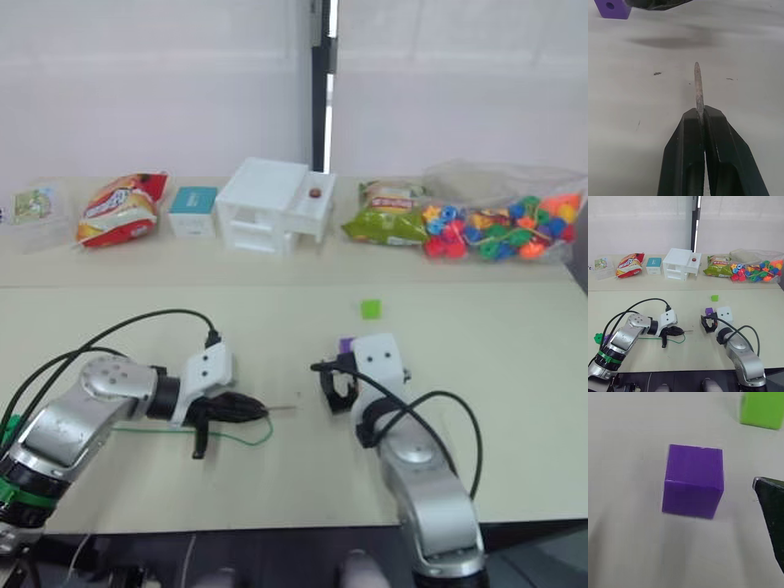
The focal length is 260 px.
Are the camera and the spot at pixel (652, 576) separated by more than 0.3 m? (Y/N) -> N
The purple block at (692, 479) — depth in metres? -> 0.117
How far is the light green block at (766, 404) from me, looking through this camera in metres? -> 0.183
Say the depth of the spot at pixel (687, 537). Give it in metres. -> 0.127
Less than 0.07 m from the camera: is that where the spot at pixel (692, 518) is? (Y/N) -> N
